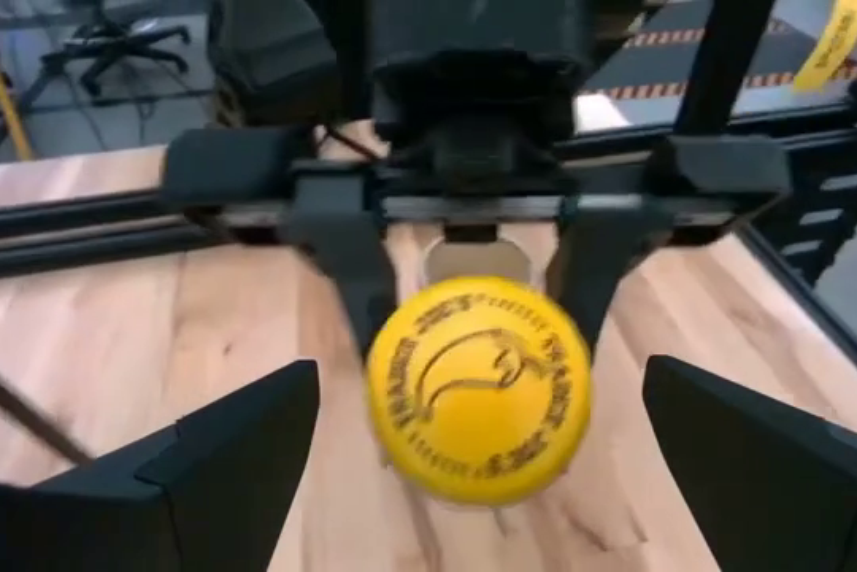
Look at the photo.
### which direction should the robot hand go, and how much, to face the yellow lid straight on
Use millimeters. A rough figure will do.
3 millimetres left / 5 millimetres up

